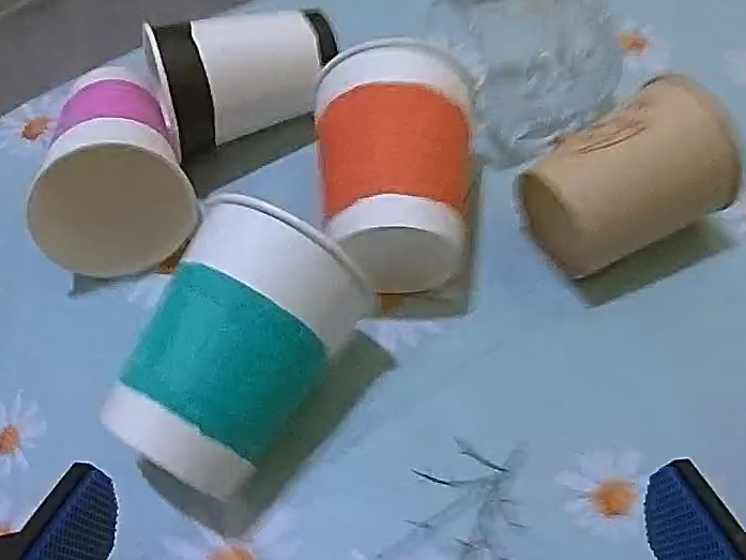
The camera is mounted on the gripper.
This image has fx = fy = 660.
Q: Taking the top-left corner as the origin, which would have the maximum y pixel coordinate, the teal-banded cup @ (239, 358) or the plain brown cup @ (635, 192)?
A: the teal-banded cup
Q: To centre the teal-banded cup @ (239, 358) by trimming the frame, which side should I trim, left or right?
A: right
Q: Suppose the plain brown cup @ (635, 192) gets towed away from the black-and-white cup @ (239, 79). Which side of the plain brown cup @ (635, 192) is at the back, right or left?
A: left
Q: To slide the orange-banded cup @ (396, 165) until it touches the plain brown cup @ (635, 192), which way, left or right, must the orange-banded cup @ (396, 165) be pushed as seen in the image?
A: right
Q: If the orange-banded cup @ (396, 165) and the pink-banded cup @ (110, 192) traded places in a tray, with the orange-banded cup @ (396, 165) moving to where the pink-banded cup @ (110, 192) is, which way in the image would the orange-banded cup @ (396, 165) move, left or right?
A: left
